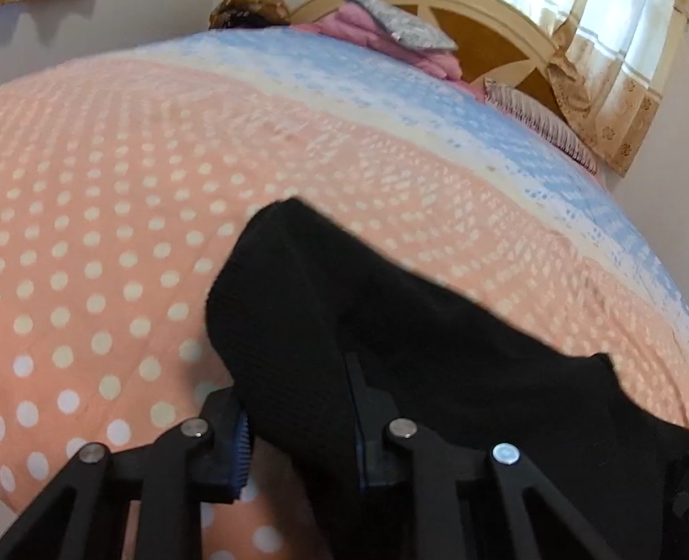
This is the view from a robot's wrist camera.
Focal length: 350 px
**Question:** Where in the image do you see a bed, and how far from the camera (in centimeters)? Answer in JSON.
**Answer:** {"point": [27, 240], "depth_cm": 12.1}

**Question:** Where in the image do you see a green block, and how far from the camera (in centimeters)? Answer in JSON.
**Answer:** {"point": null, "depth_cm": null}

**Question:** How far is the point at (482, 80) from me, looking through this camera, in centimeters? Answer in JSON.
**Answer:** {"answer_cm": 146.6}

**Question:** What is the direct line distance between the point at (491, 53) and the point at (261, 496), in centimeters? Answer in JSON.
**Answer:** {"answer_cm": 192.5}

